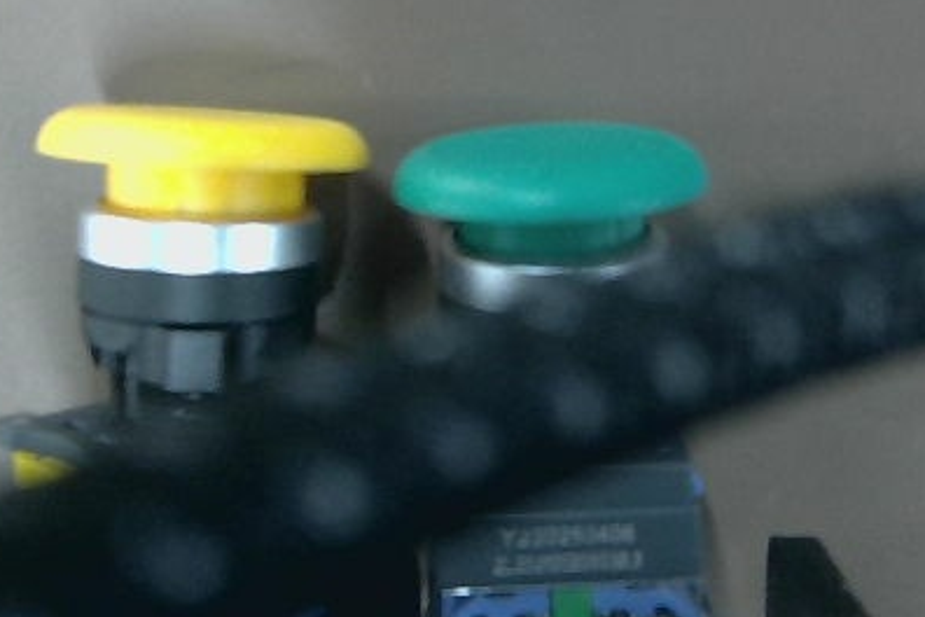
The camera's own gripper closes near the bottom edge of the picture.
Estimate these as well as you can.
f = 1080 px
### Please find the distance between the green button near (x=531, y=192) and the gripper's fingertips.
Estimated at 6.8 centimeters.

